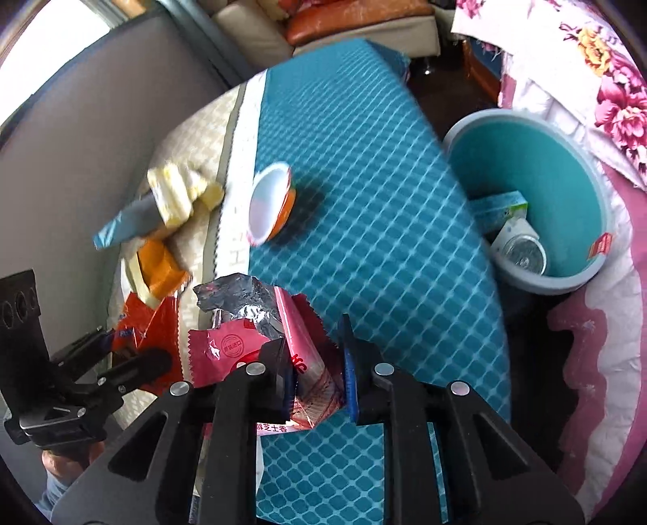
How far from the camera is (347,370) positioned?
81 millimetres

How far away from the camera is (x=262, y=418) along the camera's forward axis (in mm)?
66

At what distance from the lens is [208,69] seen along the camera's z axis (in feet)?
2.62

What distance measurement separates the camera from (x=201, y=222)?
0.26 meters

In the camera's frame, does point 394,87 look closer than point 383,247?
No

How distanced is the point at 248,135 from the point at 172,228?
153 mm

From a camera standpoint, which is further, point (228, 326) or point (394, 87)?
point (394, 87)

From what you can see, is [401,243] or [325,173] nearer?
[401,243]

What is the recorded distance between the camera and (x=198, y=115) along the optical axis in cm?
41.4

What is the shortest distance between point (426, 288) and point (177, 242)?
0.898 ft

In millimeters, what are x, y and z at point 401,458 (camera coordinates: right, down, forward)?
(19, 46, 42)

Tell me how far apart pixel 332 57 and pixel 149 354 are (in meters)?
0.44

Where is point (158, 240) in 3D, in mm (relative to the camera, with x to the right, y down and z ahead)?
(-196, -26, 258)

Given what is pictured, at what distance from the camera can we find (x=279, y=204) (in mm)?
184

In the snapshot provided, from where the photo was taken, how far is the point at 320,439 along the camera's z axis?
0.14 meters

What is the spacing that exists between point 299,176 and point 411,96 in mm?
153

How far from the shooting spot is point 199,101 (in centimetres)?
76.6
